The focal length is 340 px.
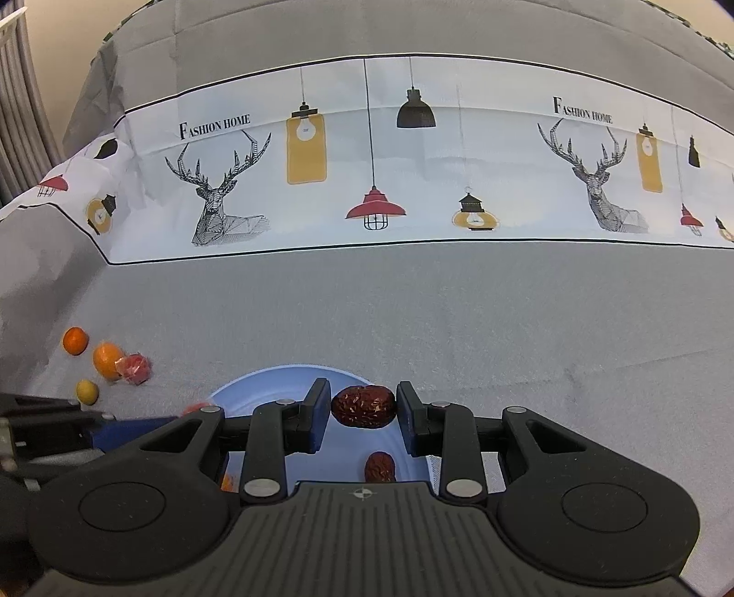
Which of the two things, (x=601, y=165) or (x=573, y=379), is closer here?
(x=573, y=379)

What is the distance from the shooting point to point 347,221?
0.465 meters

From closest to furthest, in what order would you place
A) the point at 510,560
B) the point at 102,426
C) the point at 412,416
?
1. the point at 510,560
2. the point at 412,416
3. the point at 102,426

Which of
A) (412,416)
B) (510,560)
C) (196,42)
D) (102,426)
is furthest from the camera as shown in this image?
(196,42)

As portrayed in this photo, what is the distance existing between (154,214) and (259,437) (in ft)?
1.934

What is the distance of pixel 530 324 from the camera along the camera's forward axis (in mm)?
320

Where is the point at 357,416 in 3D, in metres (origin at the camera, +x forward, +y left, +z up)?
(0.129, 0.002, -0.042)

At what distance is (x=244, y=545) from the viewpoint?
41mm

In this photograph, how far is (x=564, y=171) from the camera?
17.89 inches

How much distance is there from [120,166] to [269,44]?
1.101 feet

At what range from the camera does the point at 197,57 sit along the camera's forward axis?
1.358 ft

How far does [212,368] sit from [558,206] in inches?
20.34

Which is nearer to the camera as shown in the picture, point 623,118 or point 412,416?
point 412,416

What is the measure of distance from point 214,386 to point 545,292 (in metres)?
0.363

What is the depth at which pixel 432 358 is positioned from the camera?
30.6cm

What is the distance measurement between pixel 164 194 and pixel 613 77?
2.753ft

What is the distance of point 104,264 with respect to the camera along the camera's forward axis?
43.5 cm

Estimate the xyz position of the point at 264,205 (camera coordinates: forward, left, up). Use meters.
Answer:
(0.491, 0.149, 0.155)

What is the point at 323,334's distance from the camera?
33.7 centimetres

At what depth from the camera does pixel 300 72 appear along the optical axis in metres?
0.438

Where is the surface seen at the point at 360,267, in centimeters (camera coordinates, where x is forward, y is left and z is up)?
(40.5, 0.2, 4.7)

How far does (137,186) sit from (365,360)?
20.84 inches

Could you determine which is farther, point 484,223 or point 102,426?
point 484,223
